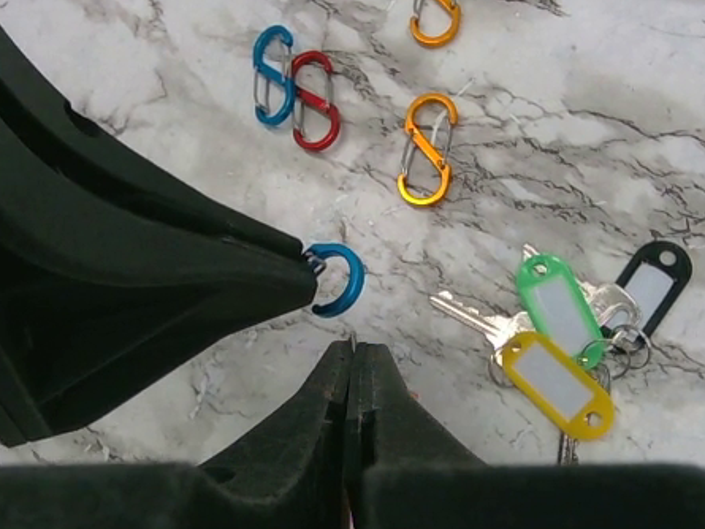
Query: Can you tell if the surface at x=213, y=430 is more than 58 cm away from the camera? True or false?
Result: False.
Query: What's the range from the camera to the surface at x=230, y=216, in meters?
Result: 0.160 m.
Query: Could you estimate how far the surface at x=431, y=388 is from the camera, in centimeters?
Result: 25.0 cm.
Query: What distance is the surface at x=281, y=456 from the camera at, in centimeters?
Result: 8.1 cm.
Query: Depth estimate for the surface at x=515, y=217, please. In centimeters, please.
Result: 25.6 cm.
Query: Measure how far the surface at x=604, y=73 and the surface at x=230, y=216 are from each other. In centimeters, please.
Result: 18.2 cm.
